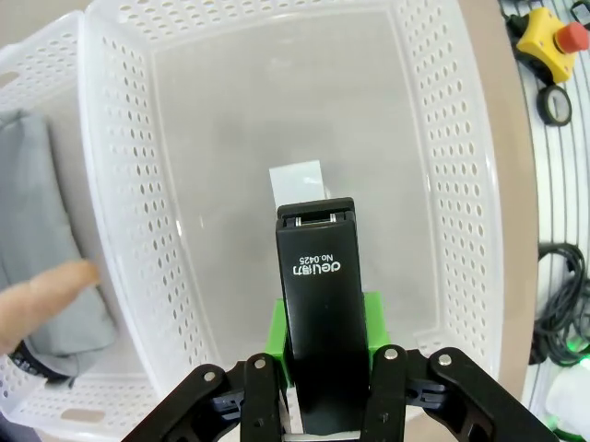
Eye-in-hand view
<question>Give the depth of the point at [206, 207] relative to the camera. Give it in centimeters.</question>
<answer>23.2 centimeters.</answer>
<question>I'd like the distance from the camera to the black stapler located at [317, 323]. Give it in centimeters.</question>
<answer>10.8 centimeters.</answer>
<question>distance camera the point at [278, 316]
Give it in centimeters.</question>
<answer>13.1 centimeters.</answer>
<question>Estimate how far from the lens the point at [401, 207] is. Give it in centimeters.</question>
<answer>23.3 centimeters.</answer>
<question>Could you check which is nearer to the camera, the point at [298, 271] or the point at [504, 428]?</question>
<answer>The point at [504, 428].</answer>
